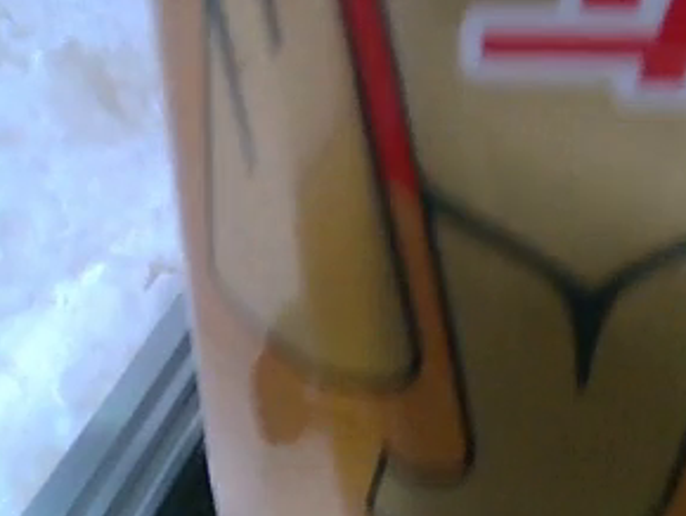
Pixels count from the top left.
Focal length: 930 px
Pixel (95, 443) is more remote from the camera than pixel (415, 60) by 0.36 m.
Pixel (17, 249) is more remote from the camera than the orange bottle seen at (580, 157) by 0.35 m.
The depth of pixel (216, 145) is 0.06 m.
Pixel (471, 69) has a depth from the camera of 0.05 m.
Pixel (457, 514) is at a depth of 0.07 m.
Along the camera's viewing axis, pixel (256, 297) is 0.06 m out.
